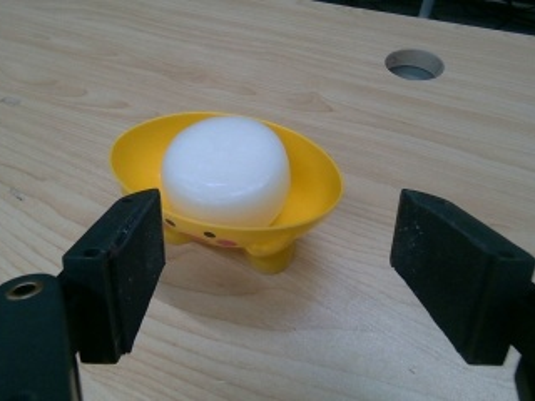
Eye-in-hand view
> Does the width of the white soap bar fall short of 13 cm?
Yes
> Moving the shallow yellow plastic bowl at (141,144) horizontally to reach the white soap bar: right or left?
Right
